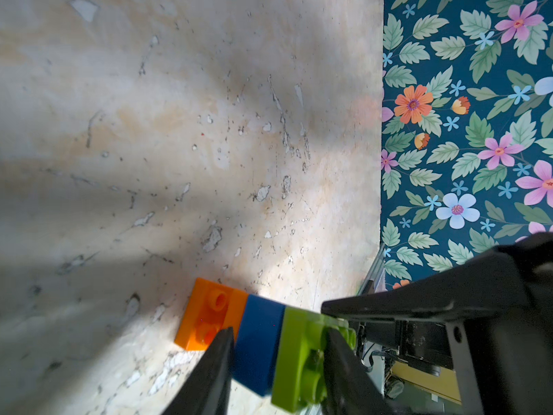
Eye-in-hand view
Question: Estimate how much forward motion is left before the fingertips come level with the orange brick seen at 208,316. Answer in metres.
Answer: About 0.017 metres.

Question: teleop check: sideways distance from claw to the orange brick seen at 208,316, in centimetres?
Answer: Left: 3.5 centimetres.

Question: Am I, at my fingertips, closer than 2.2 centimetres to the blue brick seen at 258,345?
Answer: Yes.

